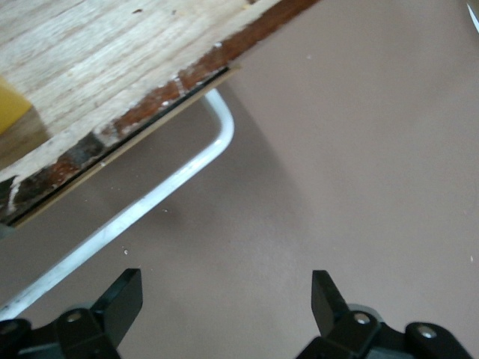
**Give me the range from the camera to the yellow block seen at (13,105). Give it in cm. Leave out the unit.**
14.6

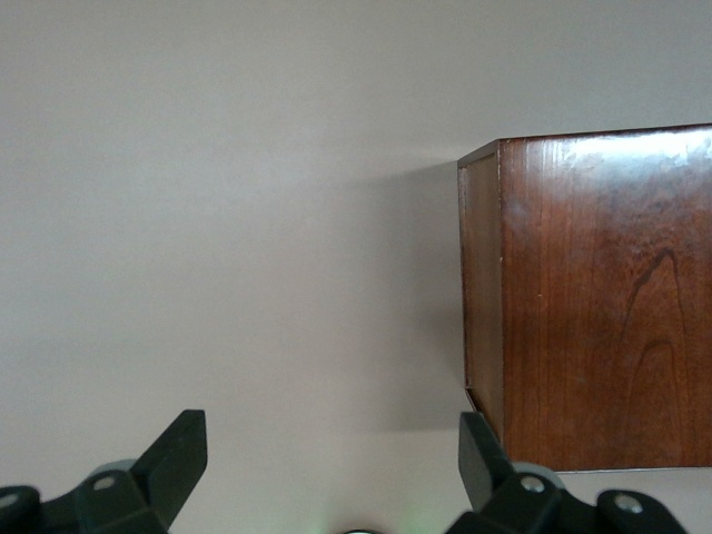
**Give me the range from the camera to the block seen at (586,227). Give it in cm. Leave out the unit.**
40.8

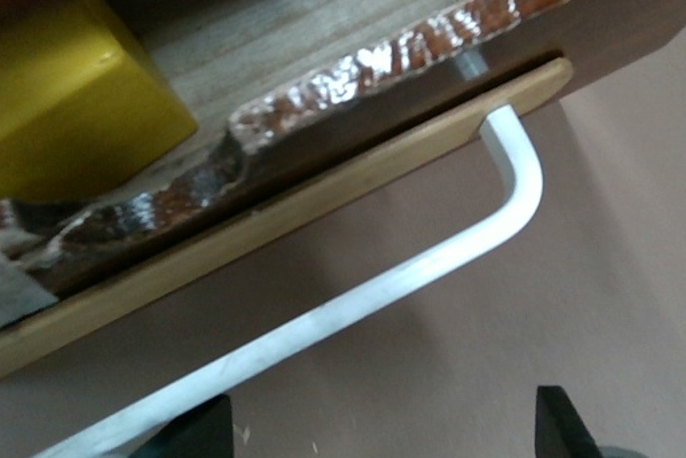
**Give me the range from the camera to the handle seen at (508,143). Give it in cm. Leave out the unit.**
14.1

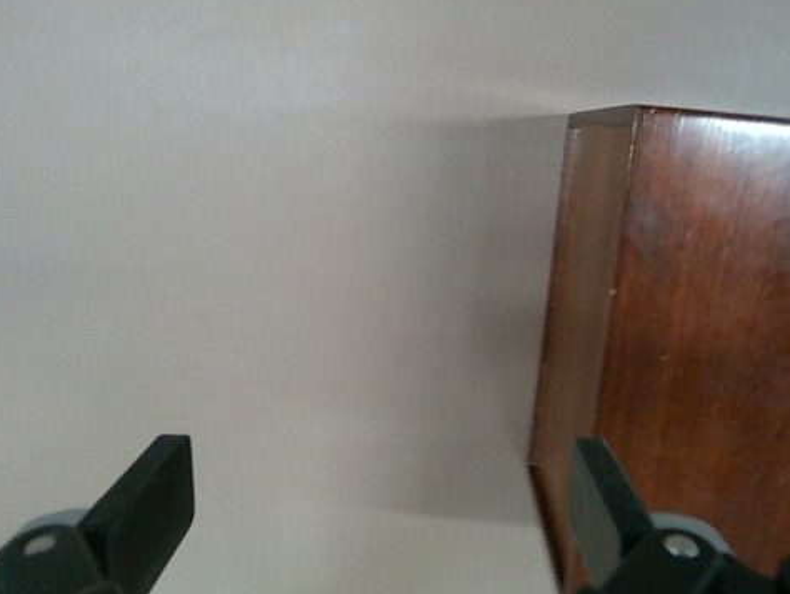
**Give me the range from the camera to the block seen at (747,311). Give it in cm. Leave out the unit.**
39.4

